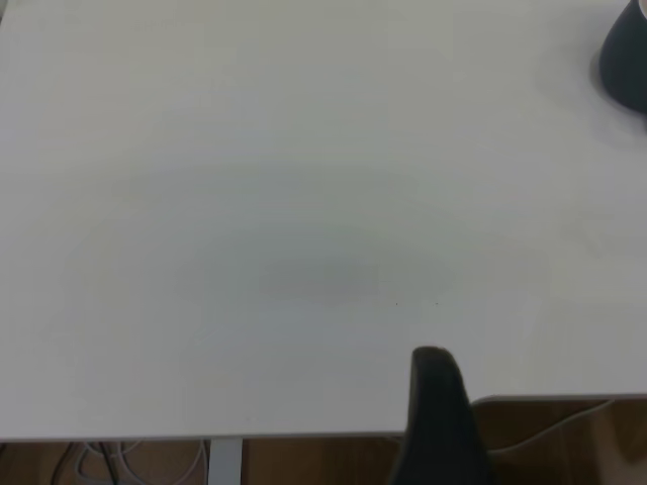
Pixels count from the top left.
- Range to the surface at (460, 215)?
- 525 millimeters.
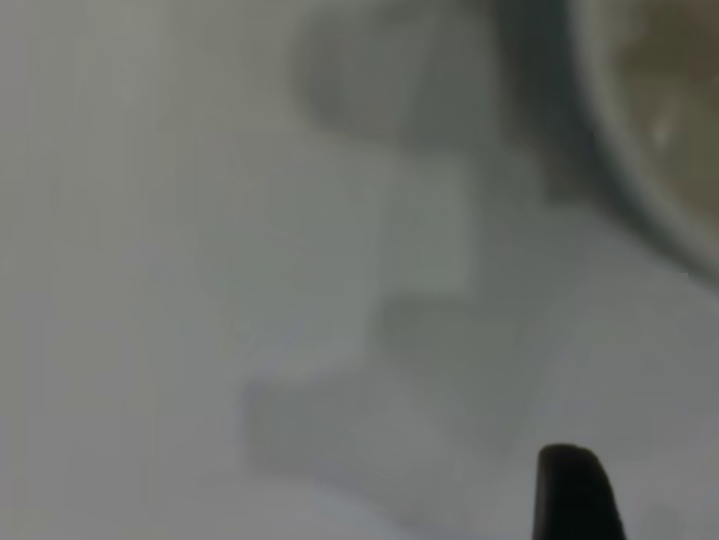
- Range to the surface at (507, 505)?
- 210 millimeters.
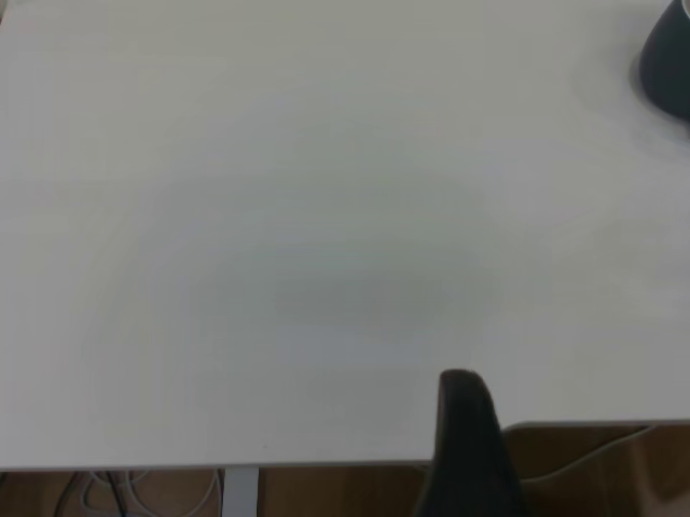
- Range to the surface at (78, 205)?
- 536 millimeters.
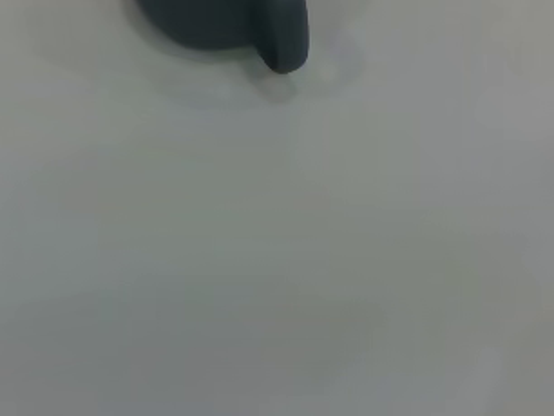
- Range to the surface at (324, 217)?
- 530 millimeters.
